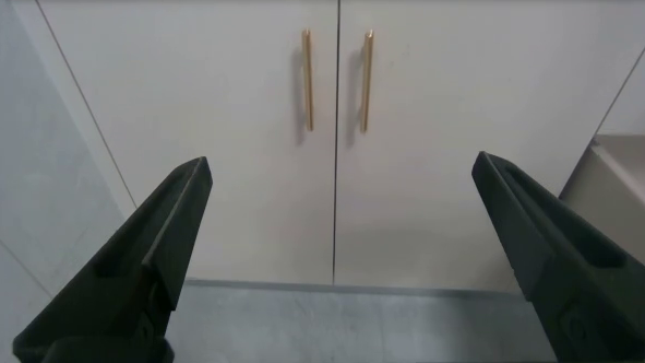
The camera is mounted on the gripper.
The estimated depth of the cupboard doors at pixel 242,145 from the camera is 23.0 inches.
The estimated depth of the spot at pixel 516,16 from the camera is 17.5 inches.
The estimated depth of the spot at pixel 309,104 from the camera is 19.7 inches.
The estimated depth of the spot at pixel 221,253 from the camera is 30.3 inches.
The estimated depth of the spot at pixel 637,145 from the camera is 21.8 inches.
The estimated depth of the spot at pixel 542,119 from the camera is 21.0 inches.
